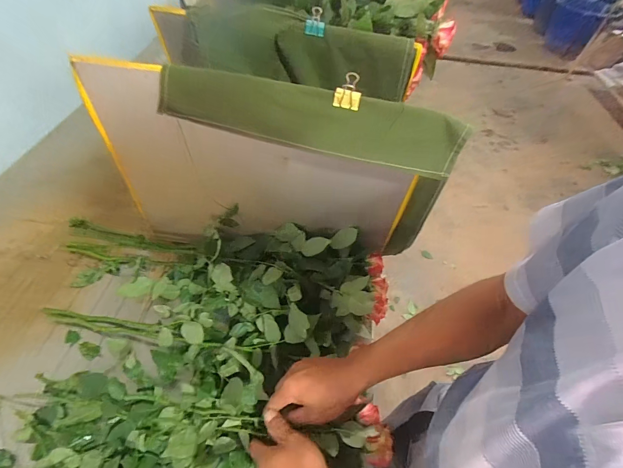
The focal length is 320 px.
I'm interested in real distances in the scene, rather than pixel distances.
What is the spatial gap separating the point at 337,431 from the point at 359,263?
305mm

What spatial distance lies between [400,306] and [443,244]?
45.7cm

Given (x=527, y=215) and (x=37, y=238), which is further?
(x=527, y=215)

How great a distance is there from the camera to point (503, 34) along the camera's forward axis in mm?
2139

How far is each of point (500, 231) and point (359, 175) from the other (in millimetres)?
1518

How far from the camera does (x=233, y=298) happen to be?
23.98 inches

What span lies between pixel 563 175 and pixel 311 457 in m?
2.260

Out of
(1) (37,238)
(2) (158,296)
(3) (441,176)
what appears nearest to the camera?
(3) (441,176)

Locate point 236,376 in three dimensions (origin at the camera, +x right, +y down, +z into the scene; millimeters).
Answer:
(-117, 223, 496)

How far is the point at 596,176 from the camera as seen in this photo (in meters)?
1.888

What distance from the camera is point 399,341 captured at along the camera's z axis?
418mm

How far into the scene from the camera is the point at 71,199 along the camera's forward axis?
0.746 metres

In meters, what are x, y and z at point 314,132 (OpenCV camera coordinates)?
(0.005, -0.142, 0.444)

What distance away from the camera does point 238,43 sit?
1.902 ft

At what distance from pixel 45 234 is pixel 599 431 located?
93.2 cm

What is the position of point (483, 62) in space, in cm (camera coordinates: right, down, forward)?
(121.9, -121.9, 224.5)

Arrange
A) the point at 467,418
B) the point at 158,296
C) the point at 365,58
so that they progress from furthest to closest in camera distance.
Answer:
the point at 158,296 > the point at 365,58 > the point at 467,418

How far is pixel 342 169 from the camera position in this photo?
50.4 centimetres

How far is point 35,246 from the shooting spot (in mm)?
686

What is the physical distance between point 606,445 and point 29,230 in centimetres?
97.3

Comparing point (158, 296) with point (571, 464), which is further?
point (158, 296)

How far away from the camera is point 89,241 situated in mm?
687

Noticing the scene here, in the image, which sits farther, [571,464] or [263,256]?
[263,256]
